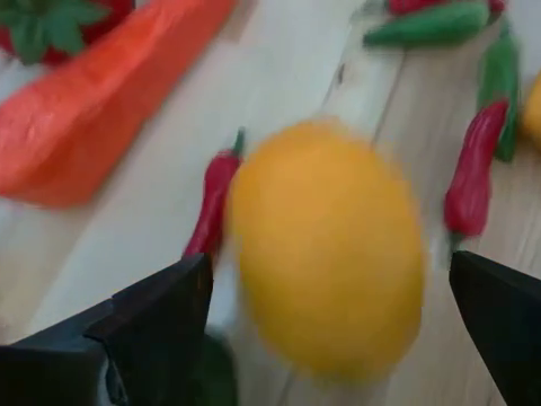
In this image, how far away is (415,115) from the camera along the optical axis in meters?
0.153

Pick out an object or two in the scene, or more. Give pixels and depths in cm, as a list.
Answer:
- orange carrot (86, 107): 13.6 cm
- red strawberry (41, 23): 13.9 cm
- orange-yellow fruit (328, 248): 9.3 cm

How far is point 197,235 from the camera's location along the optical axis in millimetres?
138

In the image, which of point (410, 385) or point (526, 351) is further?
point (410, 385)

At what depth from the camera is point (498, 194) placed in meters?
0.138

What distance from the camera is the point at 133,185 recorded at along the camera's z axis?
0.511 ft

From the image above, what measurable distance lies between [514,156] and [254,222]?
0.114 meters

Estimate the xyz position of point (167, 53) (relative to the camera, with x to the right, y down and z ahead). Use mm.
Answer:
(-42, -62, 155)

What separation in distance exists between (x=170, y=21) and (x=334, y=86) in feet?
0.240

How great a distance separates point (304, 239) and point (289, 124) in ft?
0.250

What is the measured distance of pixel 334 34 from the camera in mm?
170

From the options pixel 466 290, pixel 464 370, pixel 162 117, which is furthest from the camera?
pixel 162 117

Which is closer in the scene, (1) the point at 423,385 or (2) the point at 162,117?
(1) the point at 423,385

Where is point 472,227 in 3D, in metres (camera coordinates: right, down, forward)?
(0.075, 0.009, 0.129)

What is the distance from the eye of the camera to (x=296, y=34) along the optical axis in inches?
6.78

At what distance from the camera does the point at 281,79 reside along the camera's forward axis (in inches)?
6.50

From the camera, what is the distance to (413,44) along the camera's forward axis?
0.160 m

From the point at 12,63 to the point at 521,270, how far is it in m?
0.241
